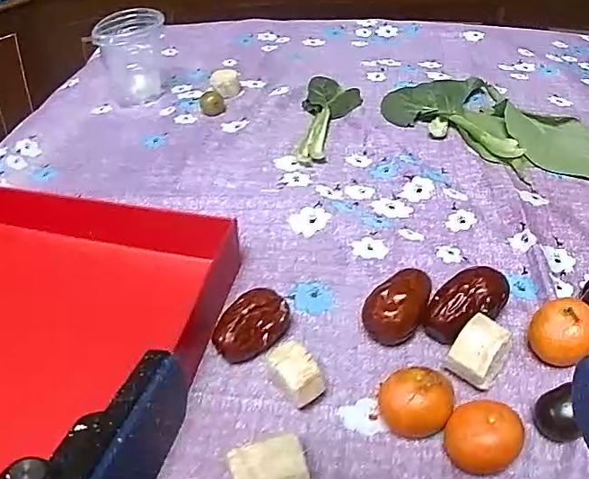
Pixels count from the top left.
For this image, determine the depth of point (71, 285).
32.6 centimetres
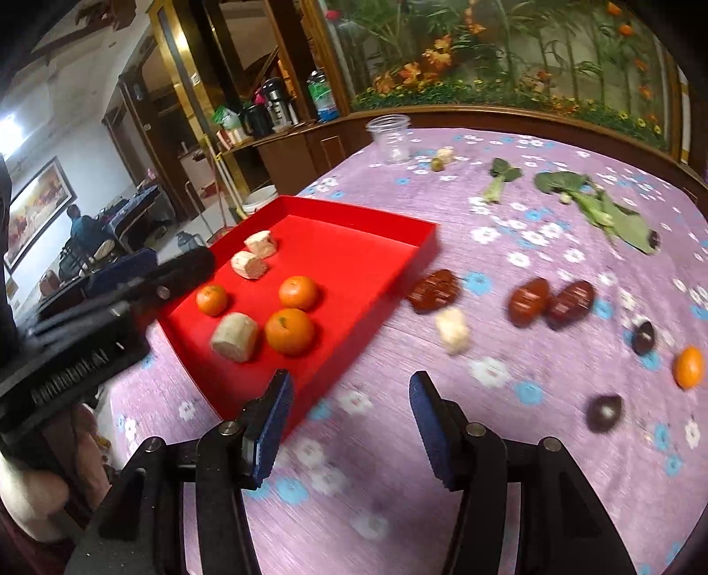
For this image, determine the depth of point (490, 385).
15.5 centimetres
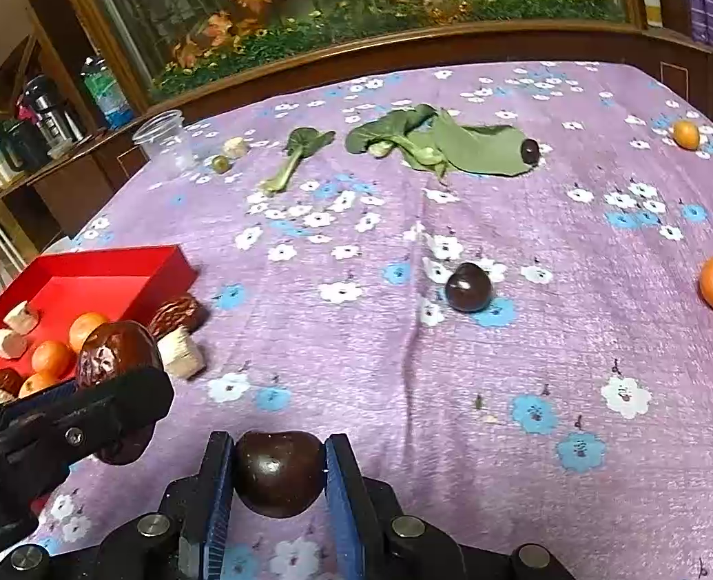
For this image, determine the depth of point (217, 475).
8.9 centimetres
